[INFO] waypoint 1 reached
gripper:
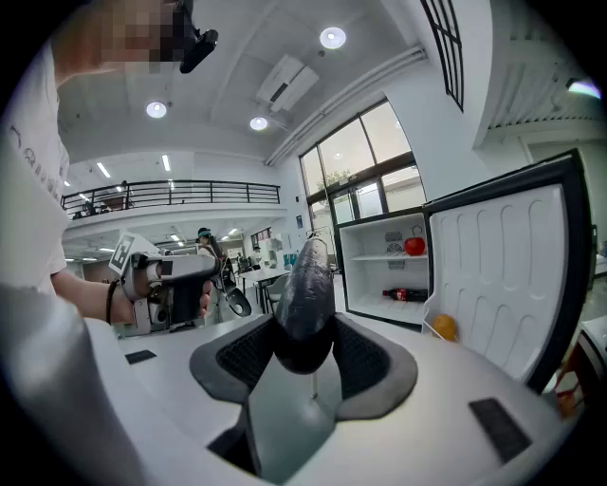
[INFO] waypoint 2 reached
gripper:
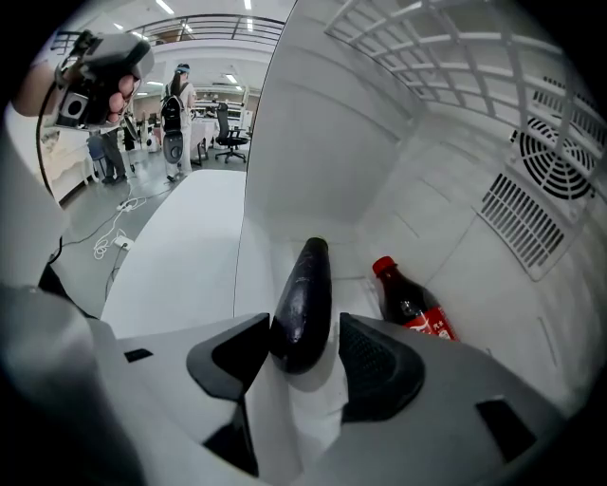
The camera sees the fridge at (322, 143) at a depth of 0.5 feet.
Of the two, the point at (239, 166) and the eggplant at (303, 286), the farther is the point at (239, 166).
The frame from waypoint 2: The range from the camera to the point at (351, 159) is 0.6 feet.
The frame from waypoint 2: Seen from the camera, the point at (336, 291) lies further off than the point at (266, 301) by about 0.1 feet.
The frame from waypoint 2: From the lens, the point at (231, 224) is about 0.8 feet away.
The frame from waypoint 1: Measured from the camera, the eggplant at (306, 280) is 0.3 feet away.
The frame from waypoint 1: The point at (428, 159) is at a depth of 6.9 feet.
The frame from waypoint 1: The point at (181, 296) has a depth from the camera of 0.5 feet.
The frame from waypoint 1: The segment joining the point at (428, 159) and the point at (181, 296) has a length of 12.2 feet.
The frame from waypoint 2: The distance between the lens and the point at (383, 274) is 0.5 feet.
